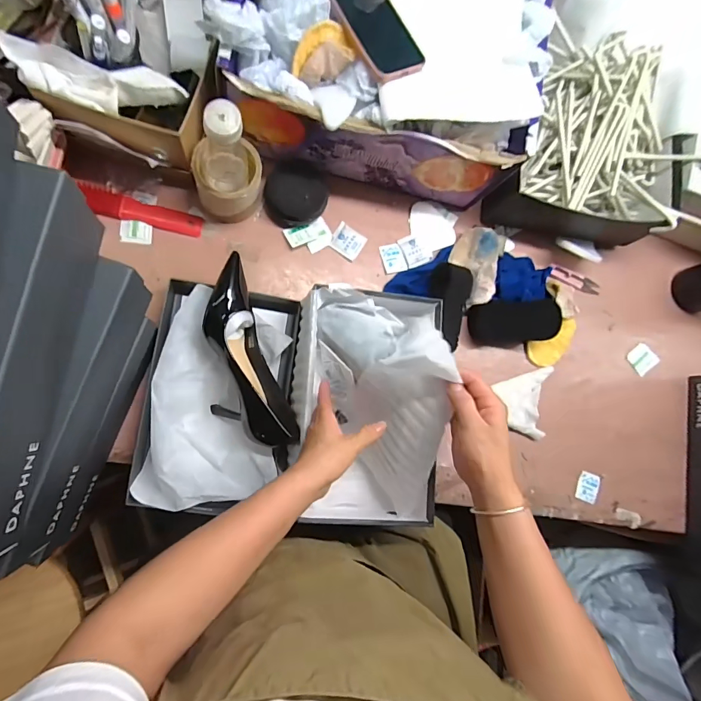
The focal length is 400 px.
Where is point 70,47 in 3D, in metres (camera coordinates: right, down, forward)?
(-0.349, -0.374, 0.471)

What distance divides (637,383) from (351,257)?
0.525 meters

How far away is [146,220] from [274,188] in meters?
0.195

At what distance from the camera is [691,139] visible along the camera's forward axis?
668 mm

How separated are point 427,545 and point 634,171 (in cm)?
66.0

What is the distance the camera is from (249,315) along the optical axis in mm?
520

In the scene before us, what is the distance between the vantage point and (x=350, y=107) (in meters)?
0.499

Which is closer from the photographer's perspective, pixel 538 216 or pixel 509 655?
pixel 509 655

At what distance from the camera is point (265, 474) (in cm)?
50.8

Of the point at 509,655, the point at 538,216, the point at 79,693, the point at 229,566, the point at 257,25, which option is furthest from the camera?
the point at 538,216

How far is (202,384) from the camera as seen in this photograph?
1.721 ft

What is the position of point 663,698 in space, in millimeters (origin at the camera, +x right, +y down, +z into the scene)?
(472, 535, 660)

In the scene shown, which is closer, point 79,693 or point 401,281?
point 79,693

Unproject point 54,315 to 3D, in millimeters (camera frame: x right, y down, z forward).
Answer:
(-239, -28, 298)

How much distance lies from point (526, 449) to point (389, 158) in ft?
1.589

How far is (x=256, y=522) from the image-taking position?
1.198 ft

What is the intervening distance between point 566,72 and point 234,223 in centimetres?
56.3

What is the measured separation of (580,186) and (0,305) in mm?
728

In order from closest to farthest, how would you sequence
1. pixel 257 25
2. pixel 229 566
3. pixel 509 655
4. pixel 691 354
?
1. pixel 229 566
2. pixel 509 655
3. pixel 257 25
4. pixel 691 354

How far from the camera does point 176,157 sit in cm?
54.2

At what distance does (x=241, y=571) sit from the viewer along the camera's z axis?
34.7cm

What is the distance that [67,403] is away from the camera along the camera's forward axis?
1.147ft
